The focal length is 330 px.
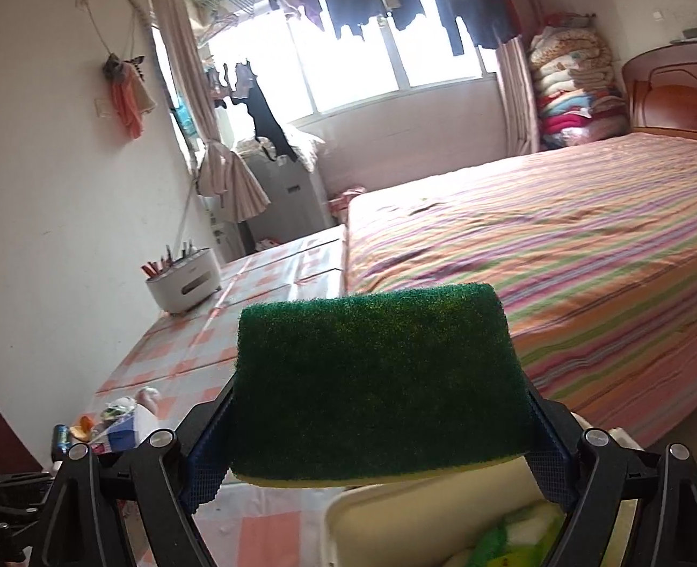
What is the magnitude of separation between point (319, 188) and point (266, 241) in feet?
1.824

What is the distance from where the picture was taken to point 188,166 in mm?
1625

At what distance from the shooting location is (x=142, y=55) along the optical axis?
1.147 metres

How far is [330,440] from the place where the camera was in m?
0.085

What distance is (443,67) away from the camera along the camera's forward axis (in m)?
2.347

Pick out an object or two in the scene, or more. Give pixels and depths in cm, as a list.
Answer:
- open bin (354, 523): 20.4 cm
- table (205, 347): 56.4 cm

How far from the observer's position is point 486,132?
249.0 cm

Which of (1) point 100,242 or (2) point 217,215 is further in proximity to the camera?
(2) point 217,215

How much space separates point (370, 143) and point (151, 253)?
199.9 centimetres

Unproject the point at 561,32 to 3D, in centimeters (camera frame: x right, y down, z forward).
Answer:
(149.6, -185.6, 149.7)

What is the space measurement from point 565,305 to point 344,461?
34.9cm

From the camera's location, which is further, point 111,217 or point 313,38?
point 313,38

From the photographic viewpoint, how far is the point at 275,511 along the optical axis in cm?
22.0

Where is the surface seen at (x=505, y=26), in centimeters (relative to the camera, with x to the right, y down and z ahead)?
(108.3, -188.2, 165.5)

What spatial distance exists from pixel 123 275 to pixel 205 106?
1.162 metres

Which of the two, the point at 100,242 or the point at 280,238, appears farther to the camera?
the point at 280,238

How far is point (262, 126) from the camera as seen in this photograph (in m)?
1.821

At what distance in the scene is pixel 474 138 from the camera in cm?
251.8
